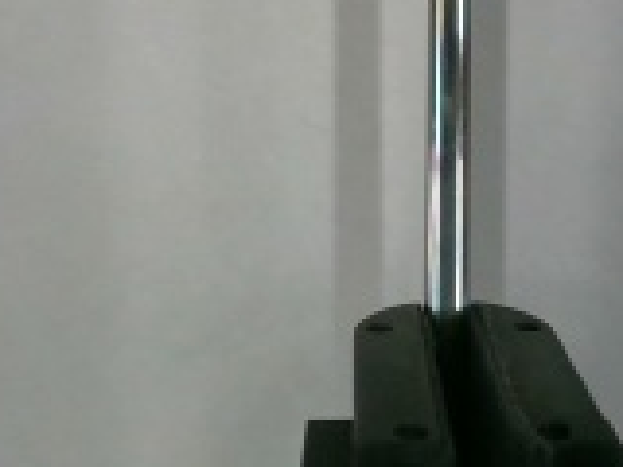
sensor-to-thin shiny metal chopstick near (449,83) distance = 122 millimetres
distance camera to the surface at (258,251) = 125 millimetres
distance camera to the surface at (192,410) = 127 millimetres
